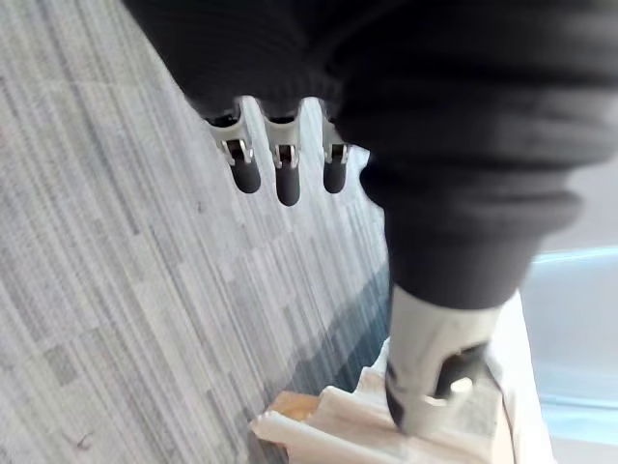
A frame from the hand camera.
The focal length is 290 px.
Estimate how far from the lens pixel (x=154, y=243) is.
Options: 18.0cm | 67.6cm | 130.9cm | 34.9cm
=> 67.6cm
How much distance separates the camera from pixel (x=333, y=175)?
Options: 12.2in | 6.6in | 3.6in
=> 6.6in
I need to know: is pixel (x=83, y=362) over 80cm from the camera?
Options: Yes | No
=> No
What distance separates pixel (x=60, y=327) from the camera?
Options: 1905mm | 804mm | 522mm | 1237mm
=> 522mm
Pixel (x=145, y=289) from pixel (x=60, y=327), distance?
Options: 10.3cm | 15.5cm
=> 15.5cm
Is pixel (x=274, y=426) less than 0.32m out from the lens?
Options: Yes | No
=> No
